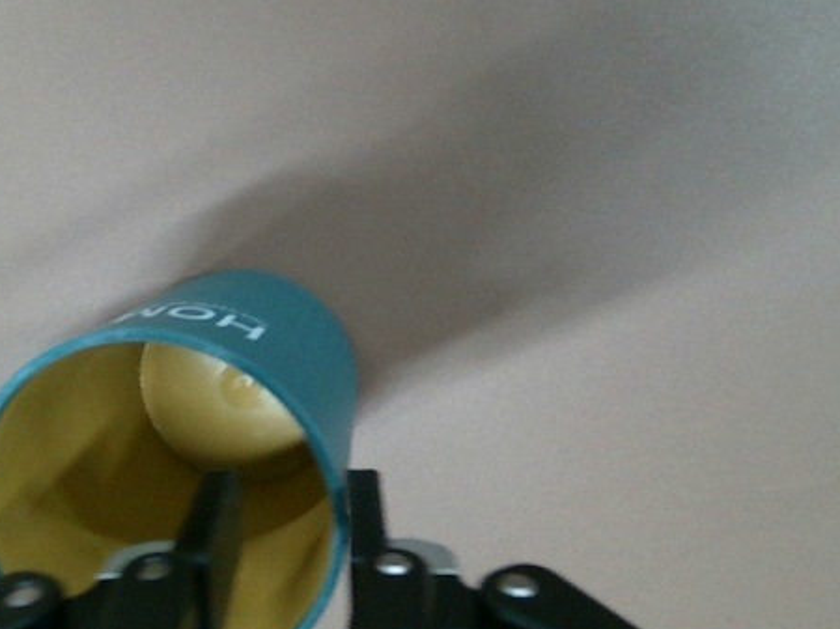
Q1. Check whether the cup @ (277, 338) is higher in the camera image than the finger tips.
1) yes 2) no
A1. 1

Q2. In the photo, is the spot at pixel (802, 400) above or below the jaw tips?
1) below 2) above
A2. 2

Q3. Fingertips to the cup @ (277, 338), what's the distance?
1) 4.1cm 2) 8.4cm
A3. 1

